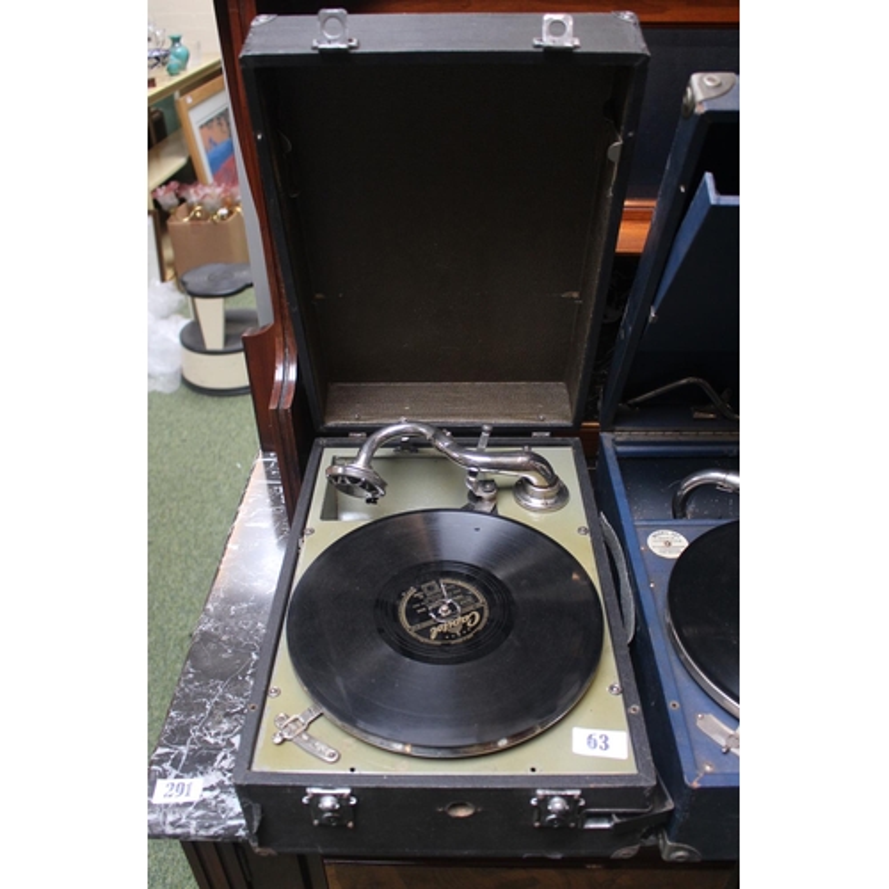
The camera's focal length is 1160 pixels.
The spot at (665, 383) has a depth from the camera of 115.1 centimetres.
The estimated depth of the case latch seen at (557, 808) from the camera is 83.6 centimetres.
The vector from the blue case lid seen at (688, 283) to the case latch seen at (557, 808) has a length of 42.6 centimetres.
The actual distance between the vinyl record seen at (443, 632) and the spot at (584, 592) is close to 12.0 centimetres.
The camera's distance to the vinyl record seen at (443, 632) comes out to 92.7 centimetres.
